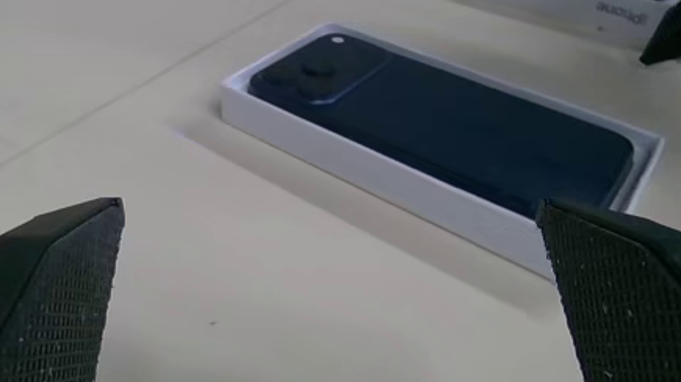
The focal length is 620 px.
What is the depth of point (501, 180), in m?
0.23
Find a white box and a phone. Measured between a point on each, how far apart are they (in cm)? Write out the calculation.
White box: pixel (486, 224), depth ~ 22.7 cm
Phone: pixel (360, 85), depth ~ 28.5 cm
Offset across the image ~ 7.0 cm
Depth offset = 28.5 - 22.7 = 5.8 cm
Total distance = sqrt(offset across the image**2 + depth offset**2) = sqrt(7.0**2 + 5.8**2) = 9.1 cm
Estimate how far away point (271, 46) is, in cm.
36.0
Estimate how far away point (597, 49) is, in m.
0.36
